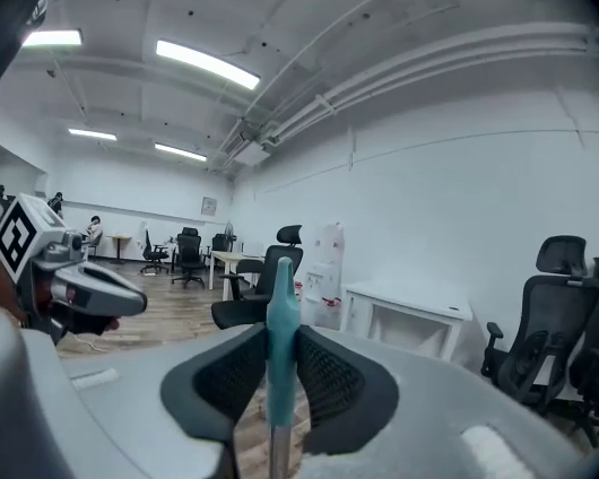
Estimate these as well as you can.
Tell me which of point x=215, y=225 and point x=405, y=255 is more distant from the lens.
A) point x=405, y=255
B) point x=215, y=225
B
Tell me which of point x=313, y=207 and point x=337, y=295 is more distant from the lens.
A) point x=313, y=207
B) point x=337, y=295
A
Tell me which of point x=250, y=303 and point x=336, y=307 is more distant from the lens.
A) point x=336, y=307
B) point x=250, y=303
A
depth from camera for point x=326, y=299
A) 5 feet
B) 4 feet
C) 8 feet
A
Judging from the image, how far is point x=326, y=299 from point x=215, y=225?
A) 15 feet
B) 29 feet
A
